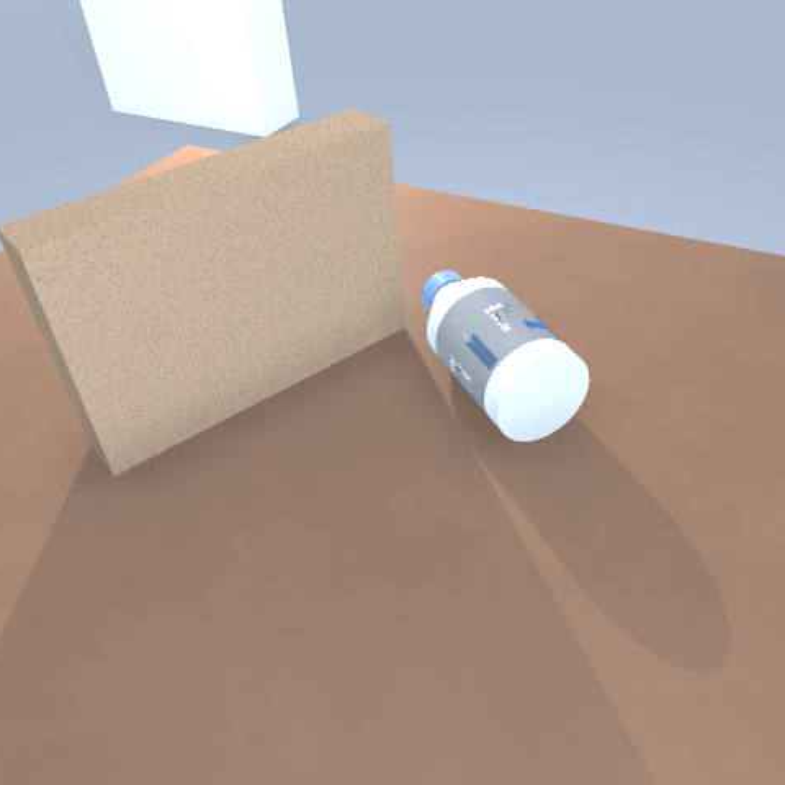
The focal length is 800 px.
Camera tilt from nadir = 51°
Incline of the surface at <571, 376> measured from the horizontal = 90°
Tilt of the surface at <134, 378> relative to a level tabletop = 90°
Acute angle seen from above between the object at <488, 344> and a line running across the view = 66°
